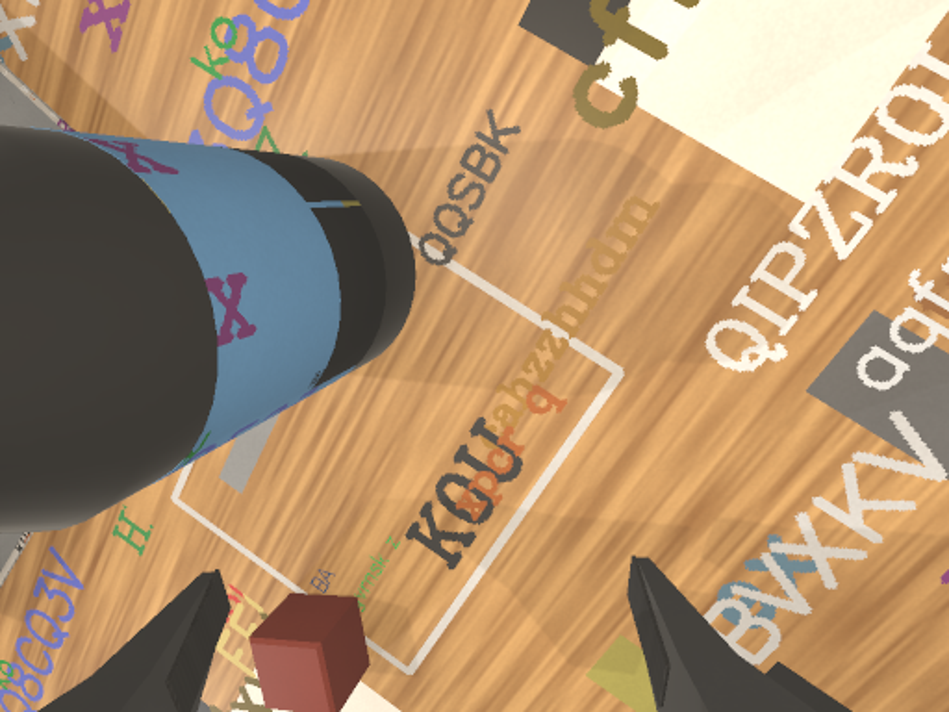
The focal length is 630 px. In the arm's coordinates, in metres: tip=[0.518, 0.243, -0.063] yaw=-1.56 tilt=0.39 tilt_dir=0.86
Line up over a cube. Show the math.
Cube: at (310, 653)
Going straight down, the gripper lands at: (474, 506)
Error right in the picture ~ -0.033 m
Error up in the picture ~ -0.030 m
Picture right, in the arm's axes = (cos(yaw), sin(yaw)) = (cos(-1.56), sin(-1.56)) = (0.011, -1.000)
Picture up, in the arm's axes = (-sin(yaw), cos(yaw)) = (1.000, 0.011)
Move = error right * picture right + error up * picture up = -0.033 * (0.011, -1.000) + (-0.030) * (1.000, 0.011) = (-0.030, 0.033) m
New position = tip + move = (0.518, 0.243) + (-0.030, 0.033) = (0.488, 0.276) m
Length of the move = sqrt((-0.030)**2 + 0.033**2) = 0.045 m
Already lined up (within 0.02 m)? 0.045 >= 0.02, so no
